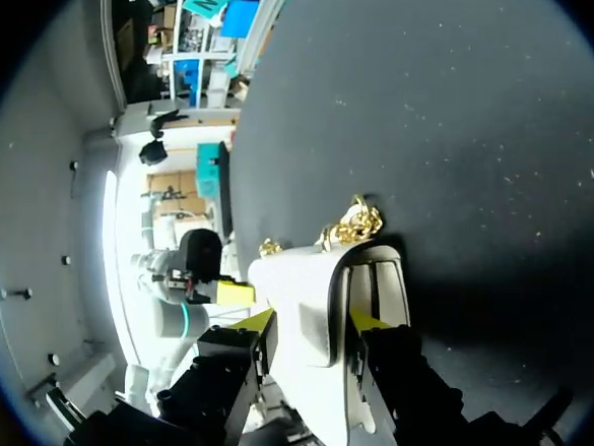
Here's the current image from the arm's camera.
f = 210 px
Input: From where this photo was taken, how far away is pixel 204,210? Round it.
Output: About 290 centimetres from the camera.
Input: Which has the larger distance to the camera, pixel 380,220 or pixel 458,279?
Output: The more distant is pixel 380,220.
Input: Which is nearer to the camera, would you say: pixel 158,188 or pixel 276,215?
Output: Pixel 276,215 is closer to the camera.
